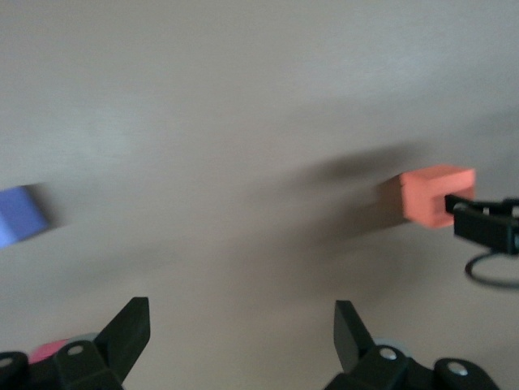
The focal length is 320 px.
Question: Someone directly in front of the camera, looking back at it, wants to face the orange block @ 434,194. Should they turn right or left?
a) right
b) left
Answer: b

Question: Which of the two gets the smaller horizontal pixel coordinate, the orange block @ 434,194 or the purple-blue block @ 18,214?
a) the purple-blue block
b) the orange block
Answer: a

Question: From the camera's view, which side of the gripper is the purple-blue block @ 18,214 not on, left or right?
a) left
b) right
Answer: b

